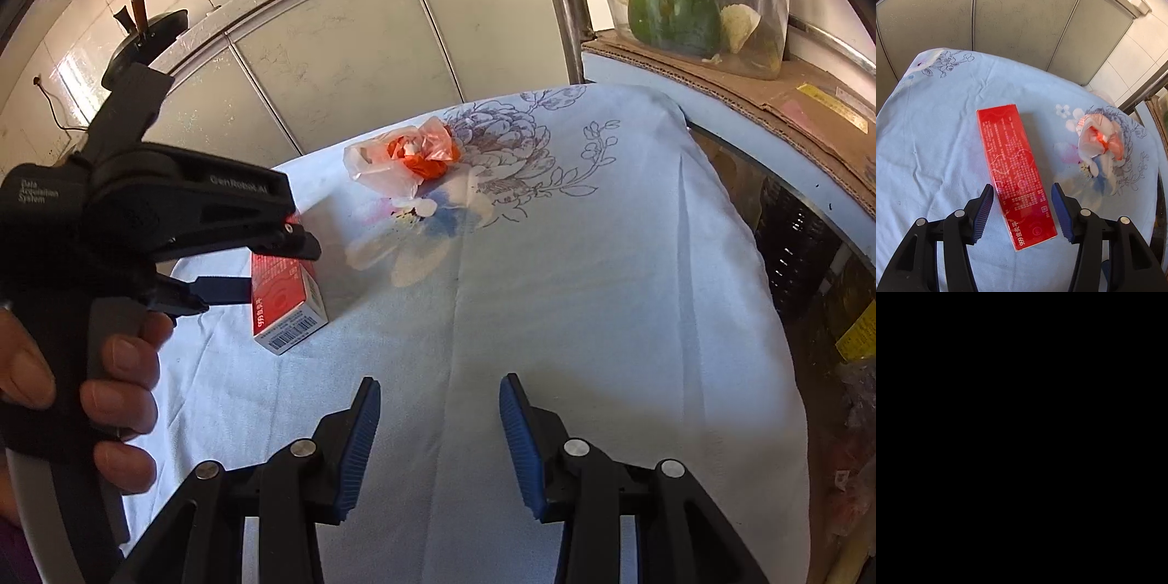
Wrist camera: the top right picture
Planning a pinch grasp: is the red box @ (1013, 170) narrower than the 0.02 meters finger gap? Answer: no
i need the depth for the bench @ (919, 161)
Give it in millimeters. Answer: ~120 millimeters
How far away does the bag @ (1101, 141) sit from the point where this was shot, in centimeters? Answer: ~14.7 centimeters
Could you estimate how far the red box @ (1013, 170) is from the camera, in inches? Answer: ~4.6 inches
